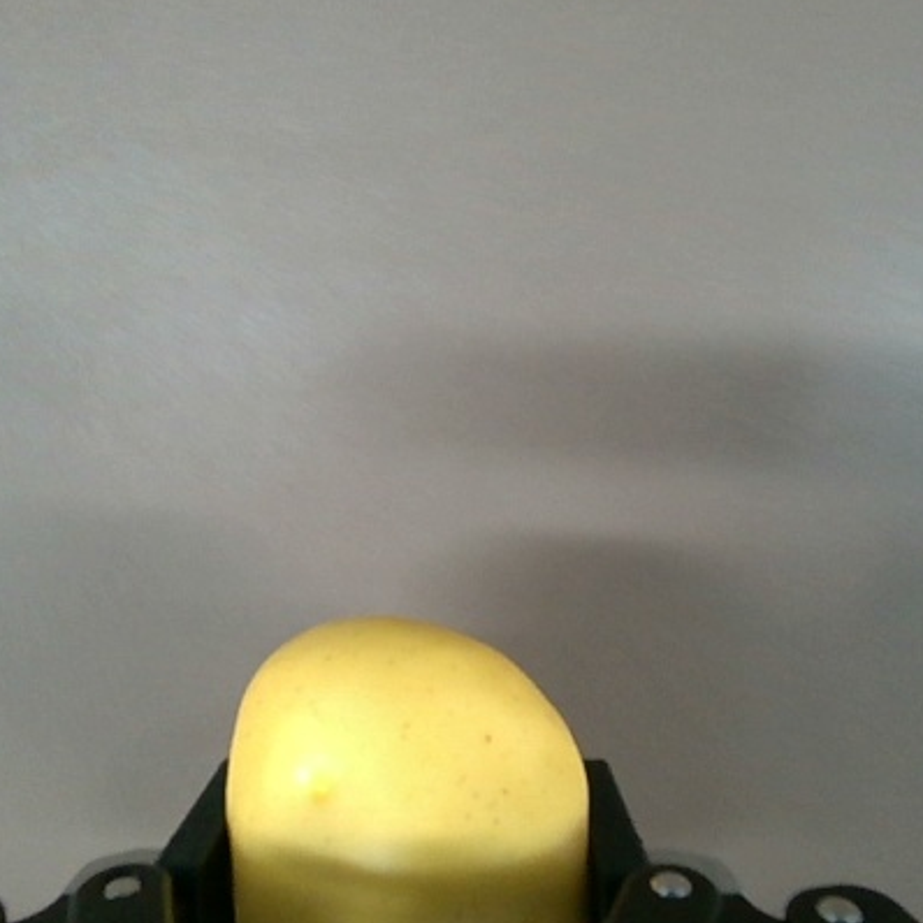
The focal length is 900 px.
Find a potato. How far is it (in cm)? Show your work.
Location: (411, 801)
Endpoints: (230, 833), (585, 833)
Span in the image = 585 − 230 = 355 px
Physical span ≈ 5.2 cm
Depth = focal length × physical span ÷ span in the image = 900 × 5.2 ÷ 355 = 13.2 cm
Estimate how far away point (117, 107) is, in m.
0.22
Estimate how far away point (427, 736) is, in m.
0.13
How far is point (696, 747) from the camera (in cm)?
25.2
